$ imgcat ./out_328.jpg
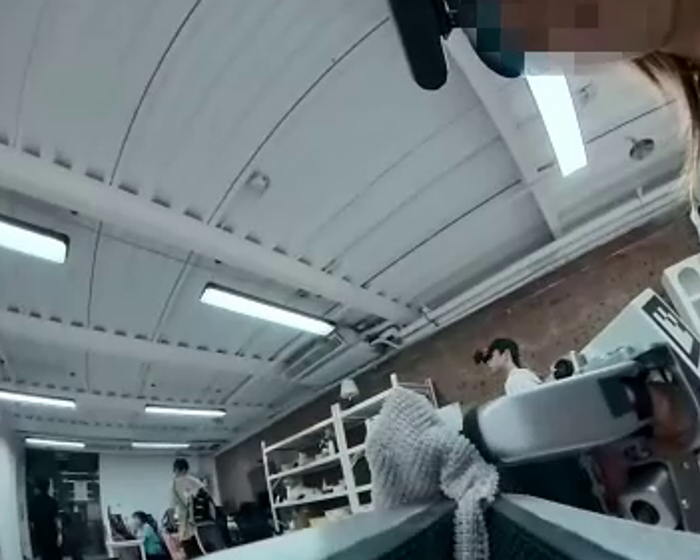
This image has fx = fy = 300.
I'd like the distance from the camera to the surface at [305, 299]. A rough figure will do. Approx. 336cm
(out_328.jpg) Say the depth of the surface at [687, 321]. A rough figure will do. Approx. 139cm
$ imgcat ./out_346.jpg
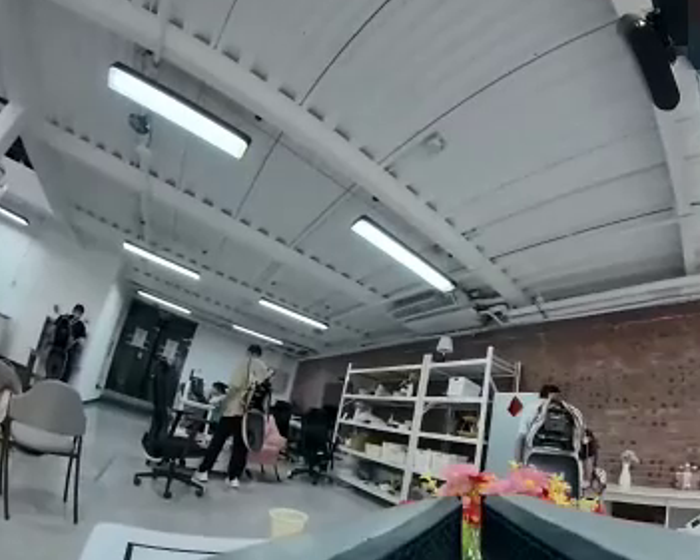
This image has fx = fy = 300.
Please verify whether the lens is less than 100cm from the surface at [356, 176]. No
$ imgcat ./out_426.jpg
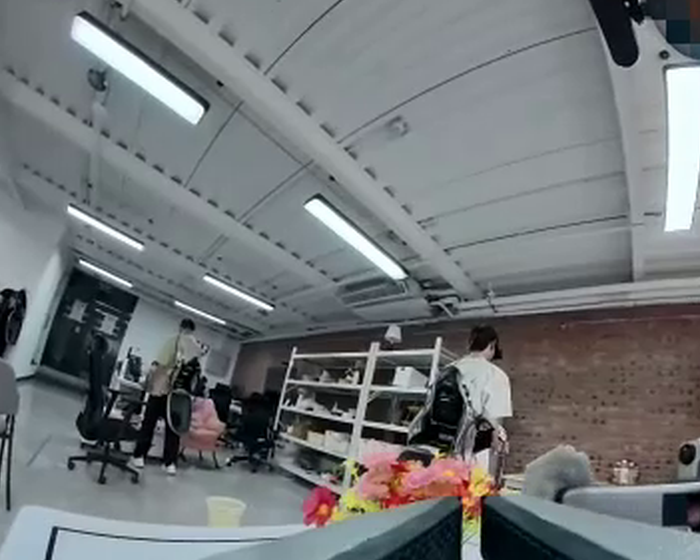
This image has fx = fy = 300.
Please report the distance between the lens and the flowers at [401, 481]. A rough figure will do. Approx. 21cm
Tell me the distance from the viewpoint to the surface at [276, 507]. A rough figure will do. Approx. 269cm
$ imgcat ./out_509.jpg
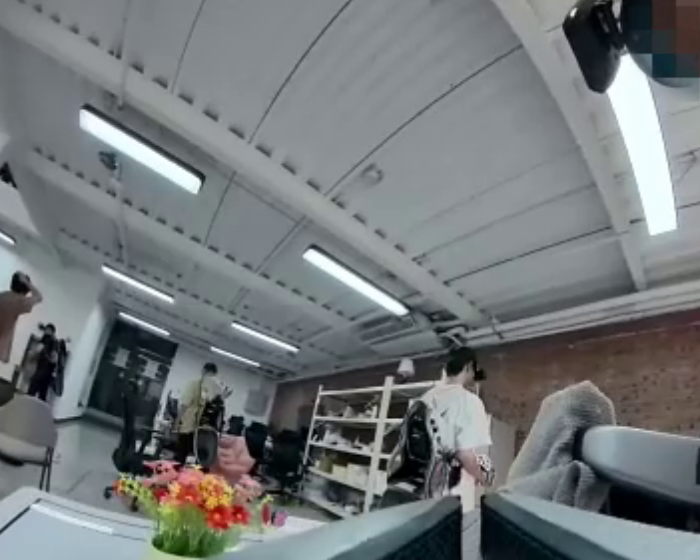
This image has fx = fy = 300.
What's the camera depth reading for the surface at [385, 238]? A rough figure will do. Approx. 299cm
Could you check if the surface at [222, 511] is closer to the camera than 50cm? Yes
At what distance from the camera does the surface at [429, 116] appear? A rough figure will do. Approx. 185cm
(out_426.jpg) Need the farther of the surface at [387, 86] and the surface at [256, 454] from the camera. The surface at [256, 454]
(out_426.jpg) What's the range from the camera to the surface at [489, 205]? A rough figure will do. Approx. 246cm
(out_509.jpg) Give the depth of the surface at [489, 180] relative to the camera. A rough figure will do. Approx. 205cm
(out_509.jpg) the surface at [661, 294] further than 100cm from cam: Yes
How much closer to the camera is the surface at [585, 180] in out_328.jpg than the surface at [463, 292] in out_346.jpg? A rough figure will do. 157cm
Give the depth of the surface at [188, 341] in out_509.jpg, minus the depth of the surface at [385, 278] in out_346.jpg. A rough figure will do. 192cm
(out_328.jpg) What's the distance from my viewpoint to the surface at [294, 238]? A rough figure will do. Approx. 263cm
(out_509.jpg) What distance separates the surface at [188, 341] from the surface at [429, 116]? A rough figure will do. Approx. 603cm
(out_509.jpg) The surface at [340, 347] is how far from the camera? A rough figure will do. Approx. 569cm
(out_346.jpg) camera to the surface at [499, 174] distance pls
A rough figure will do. Approx. 214cm
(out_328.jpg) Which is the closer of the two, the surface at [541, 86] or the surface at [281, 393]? The surface at [541, 86]
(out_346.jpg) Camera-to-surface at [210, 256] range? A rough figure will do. Approx. 515cm
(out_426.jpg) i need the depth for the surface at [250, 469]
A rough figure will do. Approx. 407cm
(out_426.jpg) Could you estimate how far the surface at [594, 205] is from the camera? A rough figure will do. Approx. 193cm
